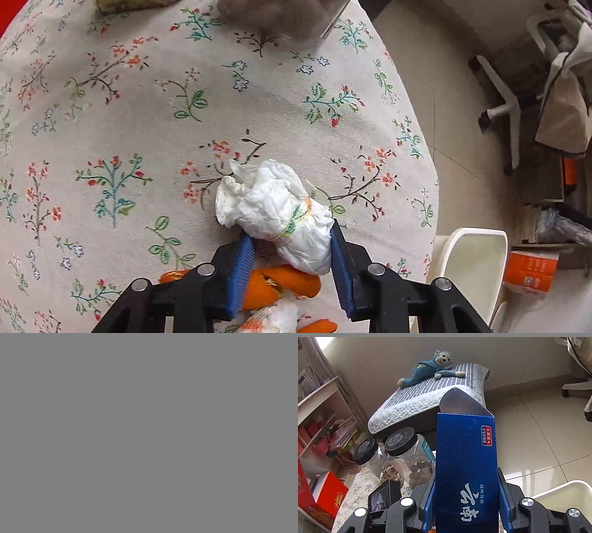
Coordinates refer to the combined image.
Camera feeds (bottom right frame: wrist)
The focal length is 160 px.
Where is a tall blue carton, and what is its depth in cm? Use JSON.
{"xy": [465, 471], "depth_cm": 10.0}
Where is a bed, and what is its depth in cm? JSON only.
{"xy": [426, 396], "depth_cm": 64.7}
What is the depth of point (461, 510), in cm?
9.2
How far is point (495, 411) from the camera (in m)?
1.134
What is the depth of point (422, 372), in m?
0.859
